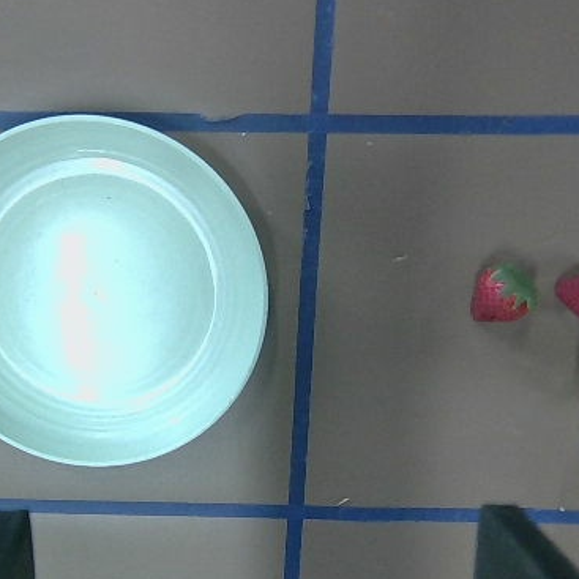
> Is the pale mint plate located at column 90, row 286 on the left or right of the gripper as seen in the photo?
left
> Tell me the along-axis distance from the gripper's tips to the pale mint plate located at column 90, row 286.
0.271 meters
